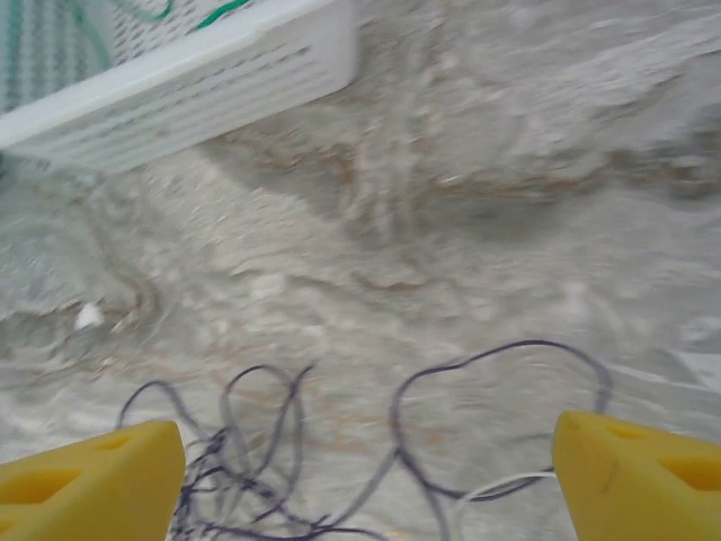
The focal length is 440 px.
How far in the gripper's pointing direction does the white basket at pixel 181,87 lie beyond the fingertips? ~17 centimetres.
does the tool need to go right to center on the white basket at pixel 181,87 No.
